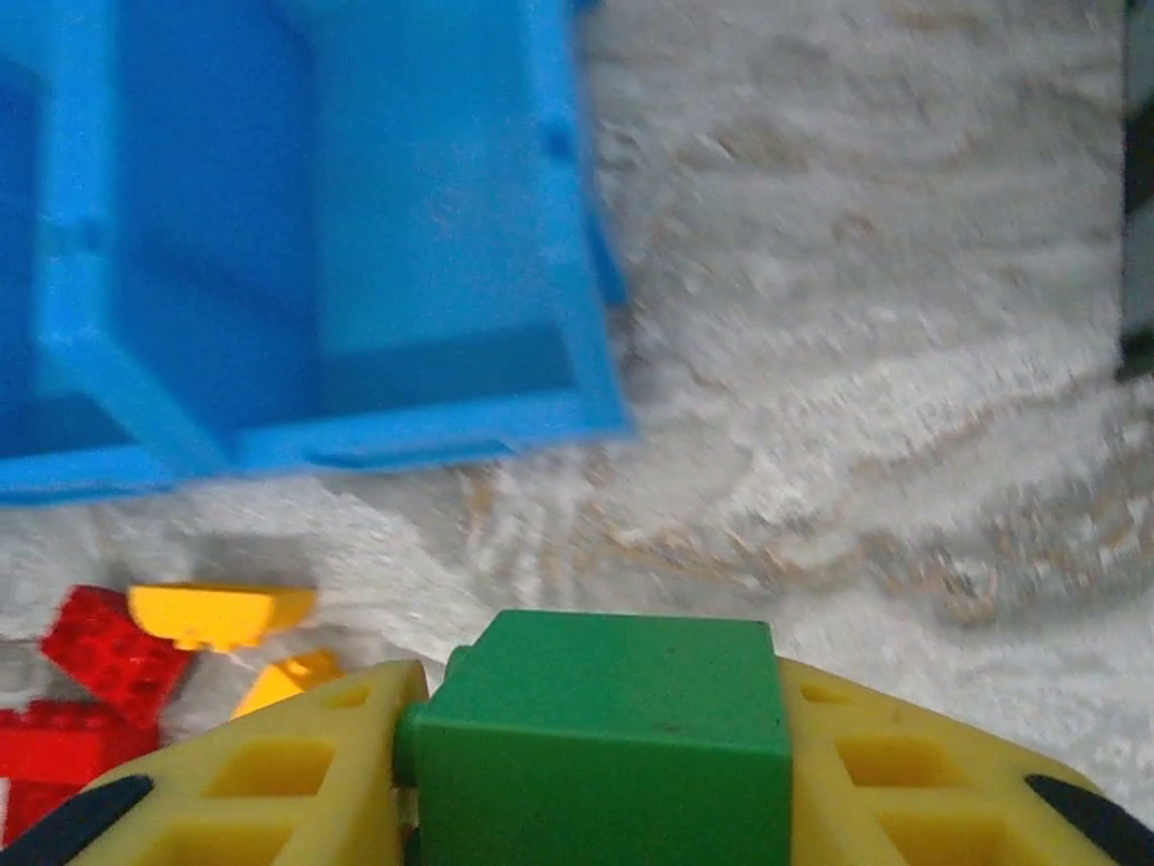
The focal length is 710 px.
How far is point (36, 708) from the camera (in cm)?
29.4
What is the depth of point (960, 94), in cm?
26.9
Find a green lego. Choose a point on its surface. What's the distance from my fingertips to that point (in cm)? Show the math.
Where the fingertips would meet: at (587, 700), depth ≈ 9.3 cm
Green lego: at (583, 738), depth ≈ 6.5 cm
Forward = object depth − fingertip depth = 6.5 − 9.3 = -2.8 cm
Right of the fingertips ≈ -0.1 cm
Down from the fingertips ≈ -0.7 cm
Total distance = √(forward² + right² + down²) = √((-2.8)² + (-0.1)² + (-0.7)²) = 2.9 cm
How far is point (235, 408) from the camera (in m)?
0.253
